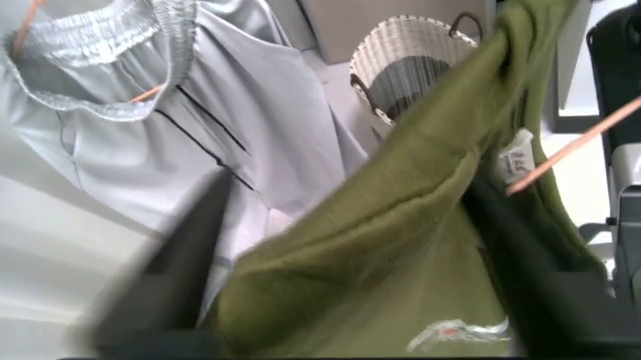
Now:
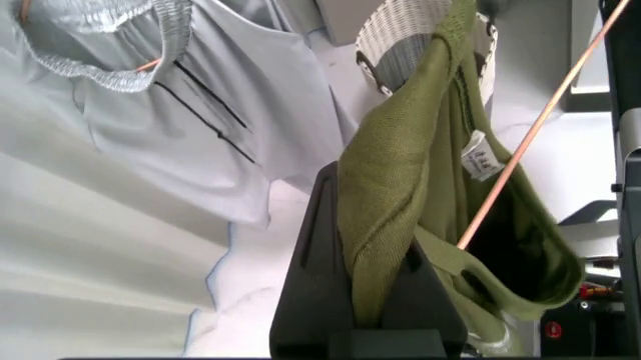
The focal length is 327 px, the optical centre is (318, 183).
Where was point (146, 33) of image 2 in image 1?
[145, 62]
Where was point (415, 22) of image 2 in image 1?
[407, 45]
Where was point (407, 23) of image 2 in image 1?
[400, 46]
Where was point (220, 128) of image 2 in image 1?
[219, 154]
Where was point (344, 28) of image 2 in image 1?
[337, 47]
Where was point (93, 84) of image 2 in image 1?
[87, 118]
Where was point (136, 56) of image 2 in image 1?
[133, 87]
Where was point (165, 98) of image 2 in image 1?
[161, 128]
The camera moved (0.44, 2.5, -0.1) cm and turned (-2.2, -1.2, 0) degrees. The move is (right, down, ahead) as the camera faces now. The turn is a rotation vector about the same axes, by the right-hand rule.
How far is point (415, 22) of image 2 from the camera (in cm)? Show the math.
In image 1: (407, 45)
Lens distortion: small
Without the rotation = (407, 45) rotated by (2.2, 1.2, 0) degrees = (416, 29)
Parallax in y = 29 - 22 = 7 px, too small to triangulate
Depth ≈ 107.1 cm
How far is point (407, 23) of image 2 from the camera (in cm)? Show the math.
In image 1: (400, 46)
Lens distortion: small
Without the rotation = (400, 46) rotated by (2.2, 1.2, 0) degrees = (409, 30)
Parallax in y = 30 - 23 = 7 px, too small to triangulate
Depth ≈ 108.7 cm
